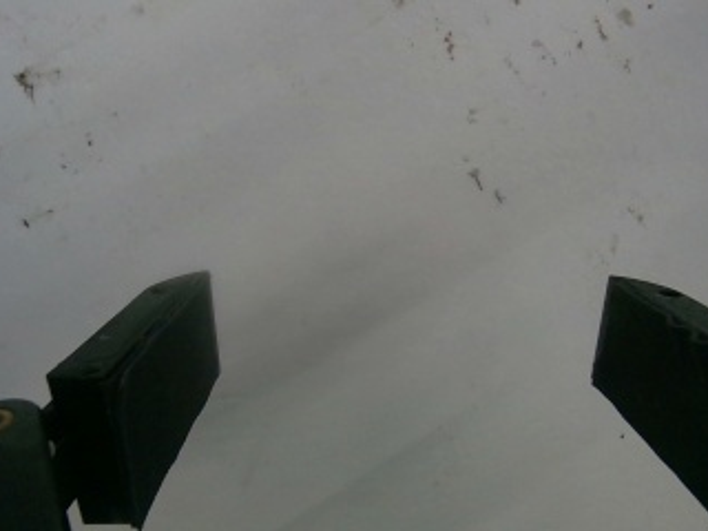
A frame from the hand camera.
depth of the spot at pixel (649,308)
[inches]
~3 inches.
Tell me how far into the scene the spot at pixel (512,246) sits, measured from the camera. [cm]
~16 centimeters.
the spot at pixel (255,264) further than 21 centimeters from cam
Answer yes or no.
No.
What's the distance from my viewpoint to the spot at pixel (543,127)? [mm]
~163 millimeters.
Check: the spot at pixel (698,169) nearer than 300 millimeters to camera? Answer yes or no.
Yes.
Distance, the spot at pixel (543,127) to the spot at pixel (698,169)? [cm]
~6 centimeters.
